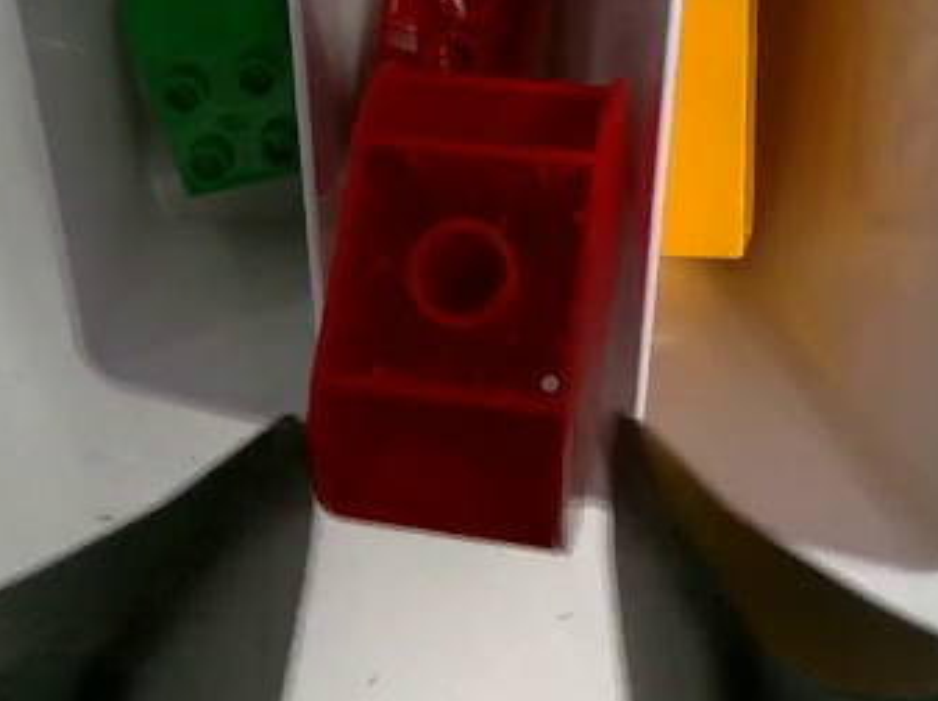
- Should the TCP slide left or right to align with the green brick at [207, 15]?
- My answer: left.
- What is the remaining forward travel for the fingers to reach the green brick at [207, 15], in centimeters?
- Roughly 10.9 centimeters ahead of the tips.
